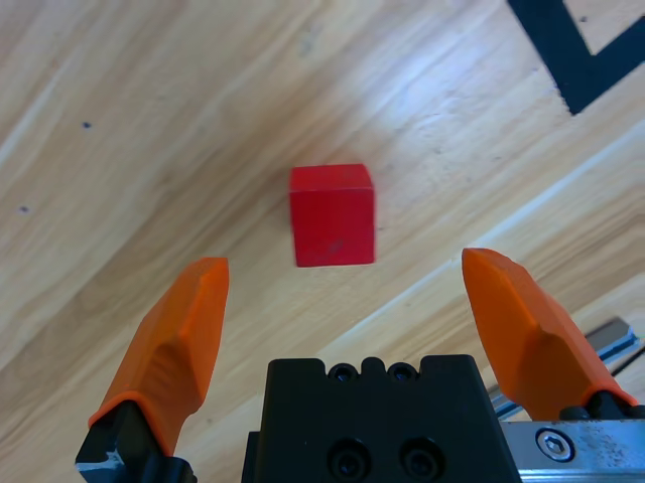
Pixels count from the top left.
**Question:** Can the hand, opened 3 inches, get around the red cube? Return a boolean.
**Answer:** true

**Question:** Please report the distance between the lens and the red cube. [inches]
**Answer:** It's about 7.2 inches away.

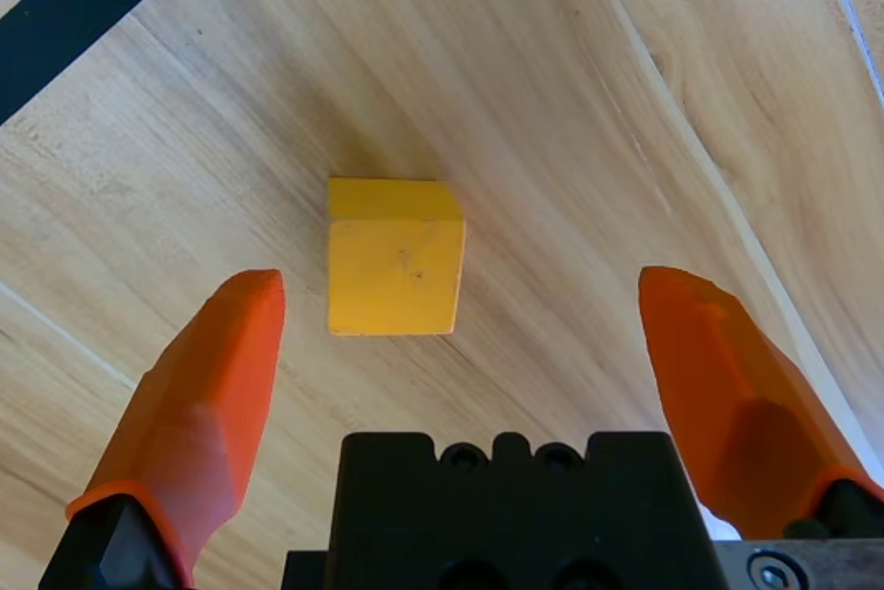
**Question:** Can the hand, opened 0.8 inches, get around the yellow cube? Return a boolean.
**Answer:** false

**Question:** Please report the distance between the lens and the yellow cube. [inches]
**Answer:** It's about 7.6 inches away.

